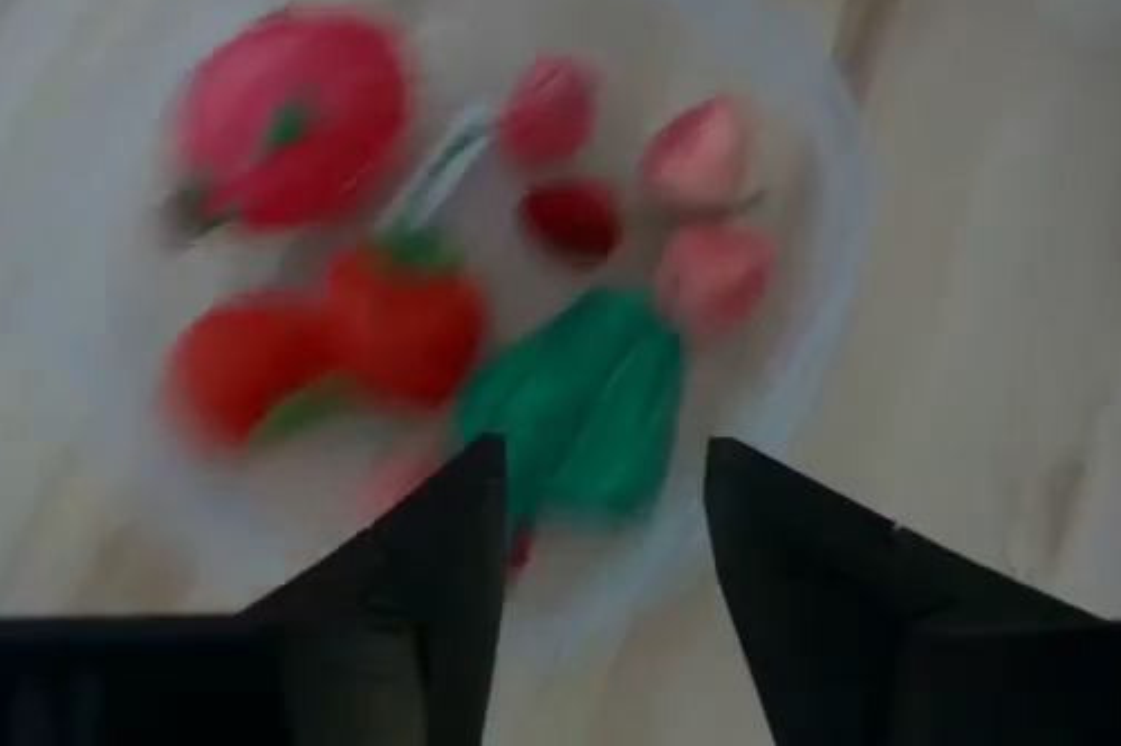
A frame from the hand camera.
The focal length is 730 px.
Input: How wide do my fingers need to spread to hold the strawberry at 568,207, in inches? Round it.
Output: about 1 inch
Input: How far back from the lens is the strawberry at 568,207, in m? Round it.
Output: about 0.19 meters
